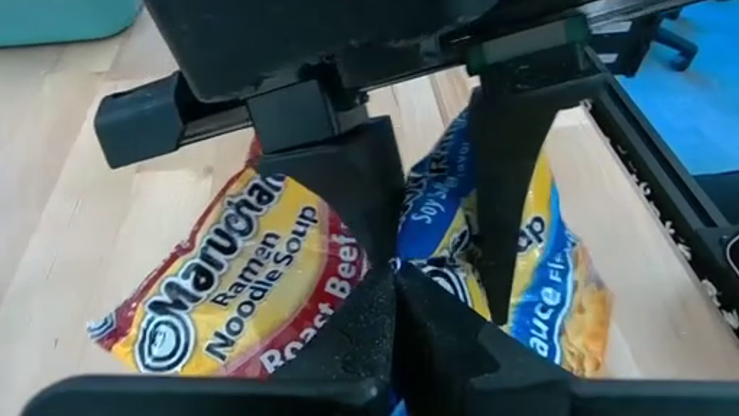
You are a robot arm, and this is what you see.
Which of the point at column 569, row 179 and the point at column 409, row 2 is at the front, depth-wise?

The point at column 409, row 2.

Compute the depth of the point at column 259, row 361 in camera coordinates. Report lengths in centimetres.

15.2 cm.

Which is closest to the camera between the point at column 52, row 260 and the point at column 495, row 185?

The point at column 495, row 185.

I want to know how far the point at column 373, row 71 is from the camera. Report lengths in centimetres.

12.5 cm.

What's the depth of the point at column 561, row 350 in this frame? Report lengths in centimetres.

14.8 cm.

